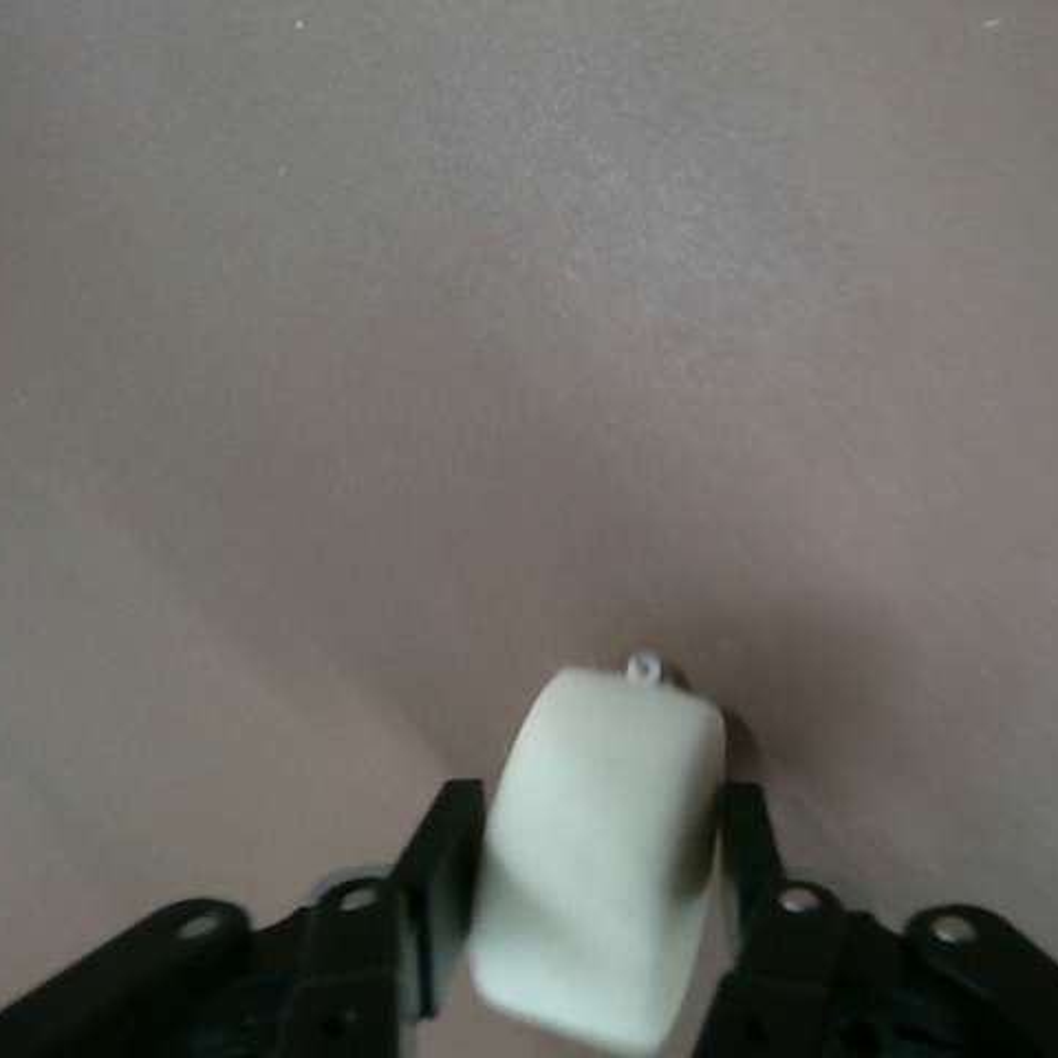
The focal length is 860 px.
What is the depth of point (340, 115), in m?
0.168
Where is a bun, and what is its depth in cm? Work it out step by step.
Position in the image: (605, 871)
Endpoints: (488, 812), (714, 878)
Size in the image = sqrt((714 - 488)^2 + (878 - 812)^2) = 235 px
Real size: about 3.9 cm
Distance = focal length * real size / size in the image = 860 * 3.9 / 235 = 14.3 cm
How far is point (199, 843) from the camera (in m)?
0.189
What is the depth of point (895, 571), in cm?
14.7
